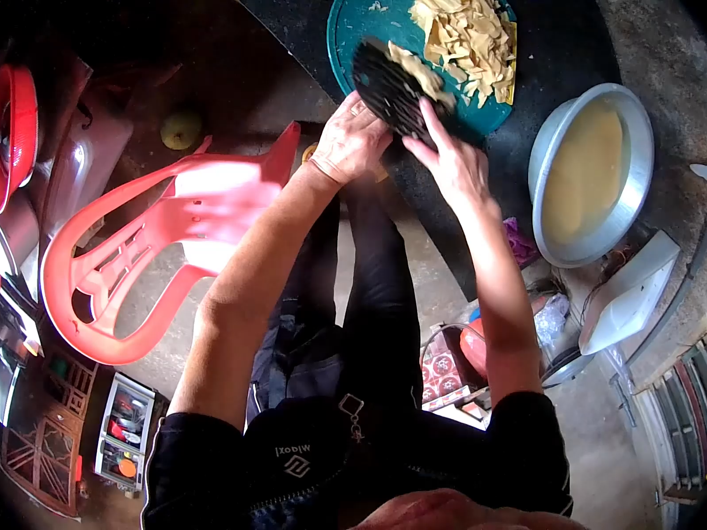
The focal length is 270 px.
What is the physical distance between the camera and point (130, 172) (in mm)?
909

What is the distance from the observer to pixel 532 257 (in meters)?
0.50

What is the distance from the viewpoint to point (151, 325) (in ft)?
1.78

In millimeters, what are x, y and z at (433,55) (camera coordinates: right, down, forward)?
(105, -275, 266)

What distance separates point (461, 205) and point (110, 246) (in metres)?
0.72

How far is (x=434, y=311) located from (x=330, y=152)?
1.53m

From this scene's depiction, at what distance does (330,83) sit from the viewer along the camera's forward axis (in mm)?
288

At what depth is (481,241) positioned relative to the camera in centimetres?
32.1

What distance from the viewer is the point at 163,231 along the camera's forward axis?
62.9cm

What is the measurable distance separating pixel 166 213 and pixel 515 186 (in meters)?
0.84

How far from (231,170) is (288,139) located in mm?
247

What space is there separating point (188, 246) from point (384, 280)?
0.59m

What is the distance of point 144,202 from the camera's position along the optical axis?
93.5 cm

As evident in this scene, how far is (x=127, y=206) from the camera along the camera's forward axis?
0.95m

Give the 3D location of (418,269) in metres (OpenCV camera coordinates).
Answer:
(0.354, 0.025, 1.464)

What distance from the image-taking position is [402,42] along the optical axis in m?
0.25

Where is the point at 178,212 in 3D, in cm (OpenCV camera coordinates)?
(-48.9, -14.5, 63.5)
